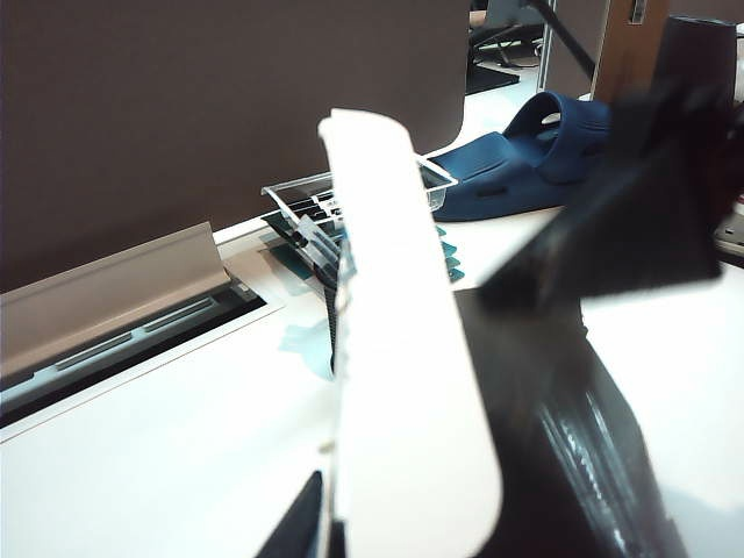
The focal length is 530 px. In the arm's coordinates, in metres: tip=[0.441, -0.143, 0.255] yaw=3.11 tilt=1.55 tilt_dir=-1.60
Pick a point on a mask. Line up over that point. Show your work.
Mask: at (587, 452)
Spot straight below the gripper: below the image
Offset right in the image ≈ 0.068 m
Offset up in the image ≈ 0.056 m
Image right, in the arm's axes = (cos(yaw), sin(yaw)) = (cos(3.11), sin(3.11)) = (-1.000, 0.032)
Image up, in the arm's axes = (-sin(yaw), cos(yaw)) = (-0.032, -1.000)
Move = offset right × image right + offset up × image up = 0.068 × (-1.000, 0.032) + 0.056 × (-0.032, -1.000) = (-0.070, -0.054) m
Goal = tip + move = (0.441, -0.143) + (-0.070, -0.054) = (0.371, -0.197) m
Length of the move = √((-0.070)² + (-0.054)²) = 0.088 m
Already lined up (within 0.02 m)? 0.088 ≥ 0.02, so no
